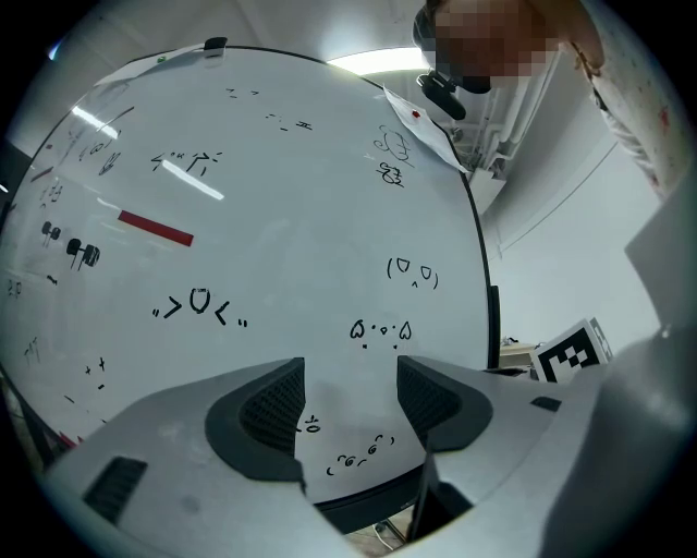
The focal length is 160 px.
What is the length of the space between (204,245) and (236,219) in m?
0.038

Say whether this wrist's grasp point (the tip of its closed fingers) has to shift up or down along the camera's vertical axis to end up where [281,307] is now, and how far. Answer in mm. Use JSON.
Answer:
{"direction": "up", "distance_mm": 28}

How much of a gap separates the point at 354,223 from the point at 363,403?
19.6 centimetres

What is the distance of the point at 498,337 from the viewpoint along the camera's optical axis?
271 mm

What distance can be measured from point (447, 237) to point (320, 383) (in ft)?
0.944

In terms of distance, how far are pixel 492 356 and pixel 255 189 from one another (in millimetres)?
489

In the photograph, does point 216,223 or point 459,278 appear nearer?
point 216,223

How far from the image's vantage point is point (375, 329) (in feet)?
0.552

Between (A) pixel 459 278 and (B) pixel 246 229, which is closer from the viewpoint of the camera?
(B) pixel 246 229

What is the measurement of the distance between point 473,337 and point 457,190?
0.334 m

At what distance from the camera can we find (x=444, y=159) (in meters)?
0.317

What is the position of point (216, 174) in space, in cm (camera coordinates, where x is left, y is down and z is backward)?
(13.7, -10.6, -12.4)

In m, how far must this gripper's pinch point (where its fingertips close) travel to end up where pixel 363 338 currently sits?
0.052

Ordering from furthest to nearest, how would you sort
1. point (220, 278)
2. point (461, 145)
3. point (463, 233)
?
point (461, 145) > point (463, 233) > point (220, 278)

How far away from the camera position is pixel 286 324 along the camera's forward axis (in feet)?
0.440

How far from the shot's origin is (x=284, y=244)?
14.5 centimetres

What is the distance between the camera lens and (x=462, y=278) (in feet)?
0.849

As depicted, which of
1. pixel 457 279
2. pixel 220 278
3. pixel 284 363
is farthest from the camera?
pixel 457 279

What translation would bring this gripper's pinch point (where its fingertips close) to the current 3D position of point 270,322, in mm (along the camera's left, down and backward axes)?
(75, -16, -19)

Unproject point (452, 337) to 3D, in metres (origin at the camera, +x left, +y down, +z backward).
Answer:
(-0.157, 0.091, -0.221)

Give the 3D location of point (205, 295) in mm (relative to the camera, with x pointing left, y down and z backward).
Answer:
(119, 15, -109)

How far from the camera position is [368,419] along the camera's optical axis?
0.146 meters

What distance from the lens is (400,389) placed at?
0.288 feet

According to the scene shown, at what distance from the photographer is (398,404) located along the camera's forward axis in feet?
0.535

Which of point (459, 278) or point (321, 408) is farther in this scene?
point (459, 278)

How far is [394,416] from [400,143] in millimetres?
449

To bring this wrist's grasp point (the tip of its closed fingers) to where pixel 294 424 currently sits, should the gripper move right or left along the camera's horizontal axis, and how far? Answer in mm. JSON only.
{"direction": "left", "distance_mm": 40}
